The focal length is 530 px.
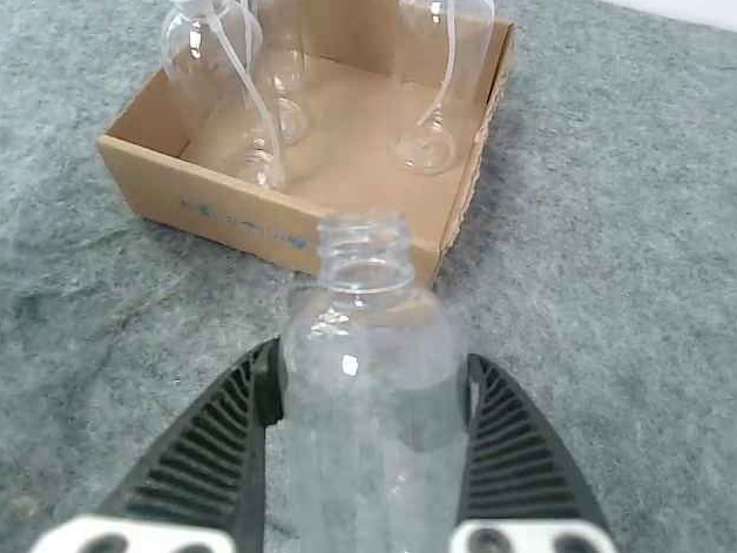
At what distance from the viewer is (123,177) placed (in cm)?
24.0

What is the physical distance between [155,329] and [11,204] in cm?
10.9

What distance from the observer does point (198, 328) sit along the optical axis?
0.793ft

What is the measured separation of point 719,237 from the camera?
0.901 ft

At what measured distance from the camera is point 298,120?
0.305 metres

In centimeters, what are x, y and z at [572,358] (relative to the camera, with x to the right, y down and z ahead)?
(9.2, 3.7, 23.8)

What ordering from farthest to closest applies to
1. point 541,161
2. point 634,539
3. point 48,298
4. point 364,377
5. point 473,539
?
1. point 541,161
2. point 48,298
3. point 634,539
4. point 364,377
5. point 473,539

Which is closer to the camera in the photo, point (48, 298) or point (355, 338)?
point (355, 338)

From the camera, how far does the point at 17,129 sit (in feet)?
0.983

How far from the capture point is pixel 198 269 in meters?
0.257

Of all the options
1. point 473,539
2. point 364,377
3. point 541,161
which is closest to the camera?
point 473,539

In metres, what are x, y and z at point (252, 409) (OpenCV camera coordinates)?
(-0.024, 0.028, 0.112)

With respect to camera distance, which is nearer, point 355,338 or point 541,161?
point 355,338

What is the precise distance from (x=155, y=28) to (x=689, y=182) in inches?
13.39

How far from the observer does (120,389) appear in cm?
22.7

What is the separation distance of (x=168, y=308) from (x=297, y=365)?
0.141 meters

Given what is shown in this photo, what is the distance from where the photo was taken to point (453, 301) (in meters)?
0.252

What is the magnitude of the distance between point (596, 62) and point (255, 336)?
0.929 feet

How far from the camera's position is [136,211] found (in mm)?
264

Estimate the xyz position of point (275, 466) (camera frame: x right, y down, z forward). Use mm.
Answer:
(-37, 76, 212)

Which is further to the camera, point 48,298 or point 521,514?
point 48,298

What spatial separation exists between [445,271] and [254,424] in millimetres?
166

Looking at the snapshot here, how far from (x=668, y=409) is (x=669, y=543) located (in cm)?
5.4
